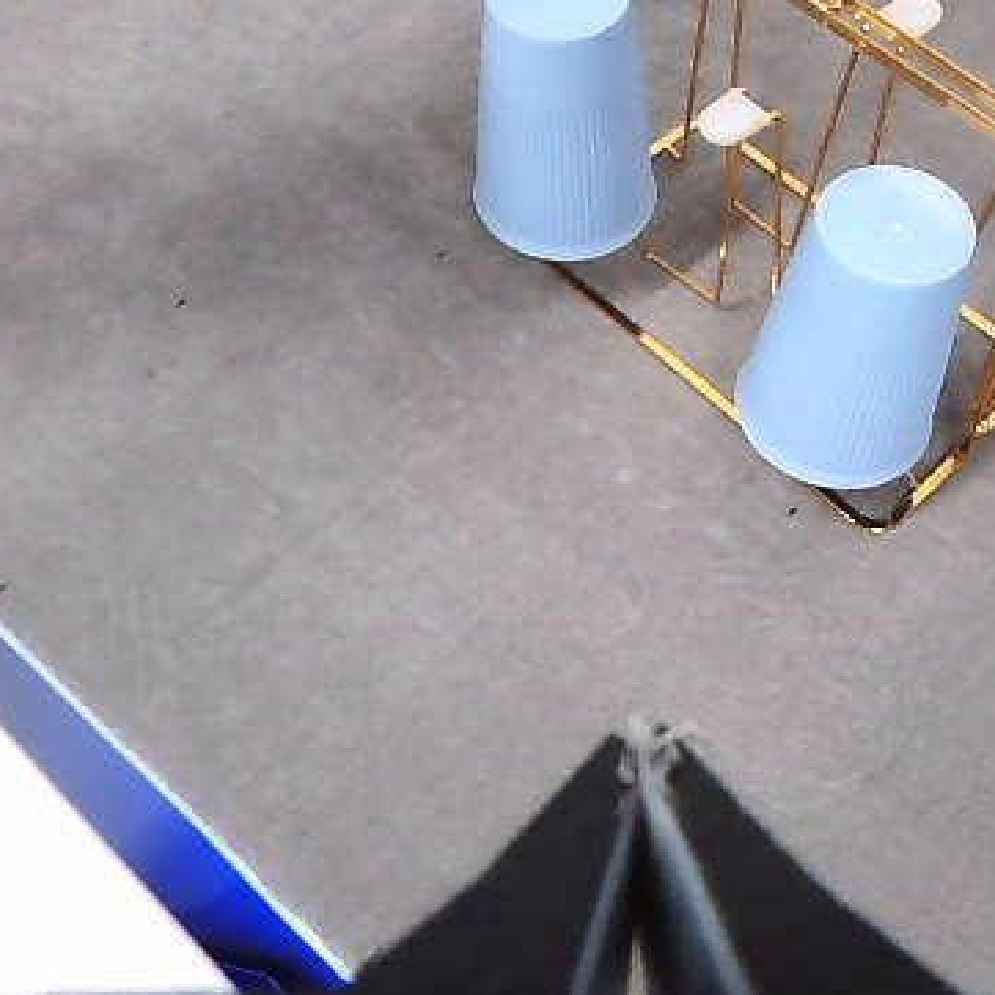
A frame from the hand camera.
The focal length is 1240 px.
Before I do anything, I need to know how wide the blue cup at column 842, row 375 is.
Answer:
around 6.6 centimeters
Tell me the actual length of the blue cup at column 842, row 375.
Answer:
around 12.3 centimeters
